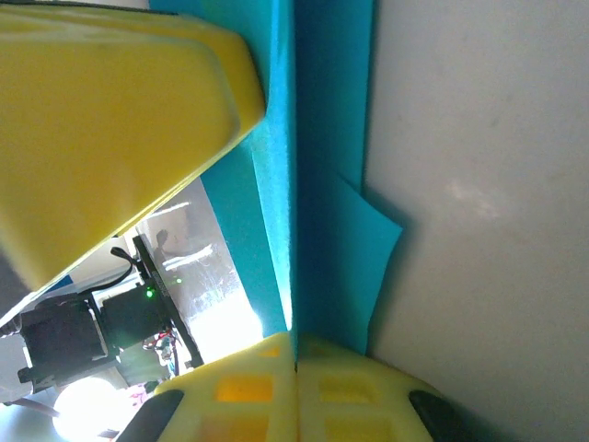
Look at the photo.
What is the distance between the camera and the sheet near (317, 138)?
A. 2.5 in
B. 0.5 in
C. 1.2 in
A. 2.5 in
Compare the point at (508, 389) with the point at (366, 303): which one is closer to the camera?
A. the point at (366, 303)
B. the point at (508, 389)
B. the point at (508, 389)
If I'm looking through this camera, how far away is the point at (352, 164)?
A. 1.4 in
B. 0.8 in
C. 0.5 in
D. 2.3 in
D. 2.3 in
